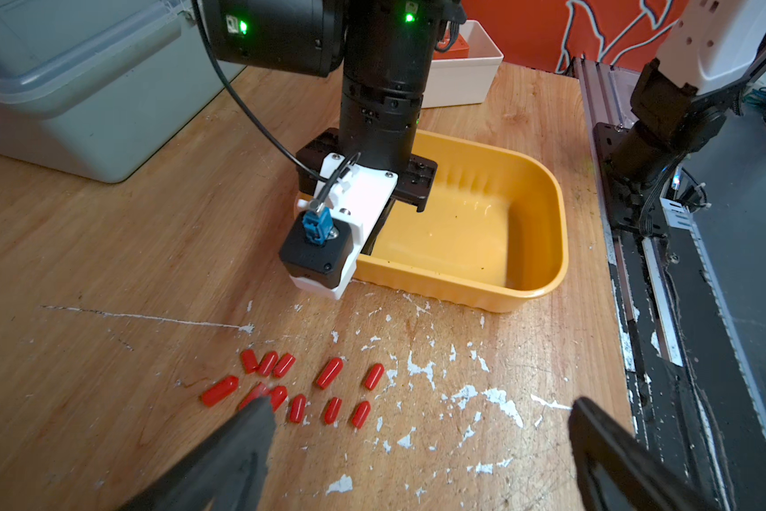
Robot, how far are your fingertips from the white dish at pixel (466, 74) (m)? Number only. 0.449
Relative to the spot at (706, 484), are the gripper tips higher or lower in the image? higher
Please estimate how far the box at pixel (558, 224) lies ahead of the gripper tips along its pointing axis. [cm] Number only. 19.6
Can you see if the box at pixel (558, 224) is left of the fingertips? no
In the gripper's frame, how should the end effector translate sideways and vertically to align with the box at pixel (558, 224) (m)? right 0.133; down 0.026
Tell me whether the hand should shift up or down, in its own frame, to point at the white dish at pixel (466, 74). up
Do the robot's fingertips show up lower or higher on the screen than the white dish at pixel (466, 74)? lower
